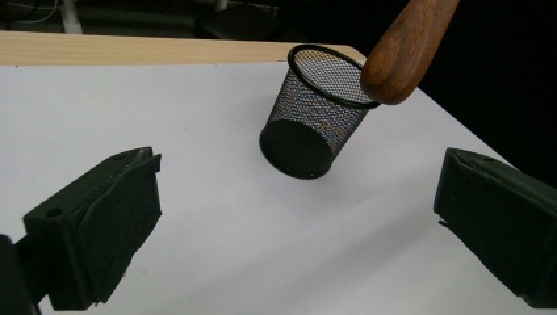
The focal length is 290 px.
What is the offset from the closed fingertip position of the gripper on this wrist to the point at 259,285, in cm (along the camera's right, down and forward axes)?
(-2.3, 8.3, 8.7)

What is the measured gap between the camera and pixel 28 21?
4.178ft

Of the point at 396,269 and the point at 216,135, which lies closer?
the point at 396,269

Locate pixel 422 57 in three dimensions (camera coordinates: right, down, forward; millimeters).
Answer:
(73, -51, 143)

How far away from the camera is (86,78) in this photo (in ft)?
0.924

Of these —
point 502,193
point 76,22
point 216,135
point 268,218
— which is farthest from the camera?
point 76,22

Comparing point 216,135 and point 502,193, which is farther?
point 216,135

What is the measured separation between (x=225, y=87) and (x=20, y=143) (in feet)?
0.661

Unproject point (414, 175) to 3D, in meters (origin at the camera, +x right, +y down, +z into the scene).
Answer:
(0.171, 0.022, 0.357)

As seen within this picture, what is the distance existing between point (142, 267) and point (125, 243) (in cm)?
13.0

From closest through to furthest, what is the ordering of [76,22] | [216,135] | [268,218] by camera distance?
1. [268,218]
2. [216,135]
3. [76,22]

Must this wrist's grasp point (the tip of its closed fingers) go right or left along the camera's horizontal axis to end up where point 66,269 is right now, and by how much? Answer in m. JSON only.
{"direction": "left", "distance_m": 0.052}

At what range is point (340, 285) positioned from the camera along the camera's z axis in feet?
0.728

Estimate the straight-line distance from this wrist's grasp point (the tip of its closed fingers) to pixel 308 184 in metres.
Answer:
0.172

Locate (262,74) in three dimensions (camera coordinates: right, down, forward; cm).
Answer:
(-2.3, -11.6, 39.6)

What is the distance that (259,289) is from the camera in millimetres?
199

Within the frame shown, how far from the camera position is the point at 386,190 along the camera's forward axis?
1.043 ft

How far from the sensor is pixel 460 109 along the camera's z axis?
0.678 metres

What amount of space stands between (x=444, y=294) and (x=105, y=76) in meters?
0.386

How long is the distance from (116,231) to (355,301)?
0.657ft

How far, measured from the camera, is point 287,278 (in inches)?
8.30

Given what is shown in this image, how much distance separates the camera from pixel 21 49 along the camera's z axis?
1.010 feet

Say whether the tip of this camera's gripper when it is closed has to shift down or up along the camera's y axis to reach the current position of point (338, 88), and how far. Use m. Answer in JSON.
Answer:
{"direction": "up", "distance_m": 0.078}

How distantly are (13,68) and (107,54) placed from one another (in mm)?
105

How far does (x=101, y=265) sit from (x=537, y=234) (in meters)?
0.097

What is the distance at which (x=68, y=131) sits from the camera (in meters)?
0.232

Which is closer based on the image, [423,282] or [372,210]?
[423,282]
